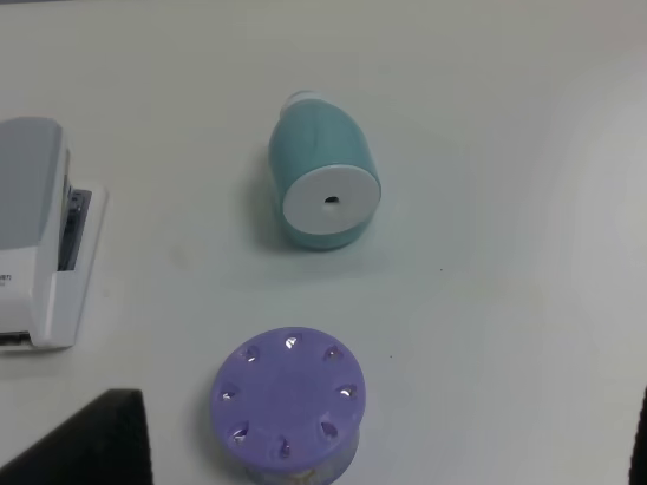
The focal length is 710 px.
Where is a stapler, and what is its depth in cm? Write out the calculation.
Pixel: (51, 218)
Edge pixels: (53, 120), (53, 348)
Size in the image = 348 - 120 = 228 px
Physical size: about 13.6 cm
Depth = focal length * physical size / size in the image = 710 * 13.6 / 228 = 42.4 cm
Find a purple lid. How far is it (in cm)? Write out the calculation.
Pixel: (287, 401)
Edge pixels: (212, 418), (362, 381)
Size in the image = sqrt((362 - 212)^2 + (418 - 381)^2) = 154 px
Physical size: about 7.4 cm
Depth = focal length * physical size / size in the image = 710 * 7.4 / 154 = 34.1 cm
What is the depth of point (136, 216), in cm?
49.7
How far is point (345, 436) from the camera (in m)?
0.336
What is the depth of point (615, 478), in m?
0.373
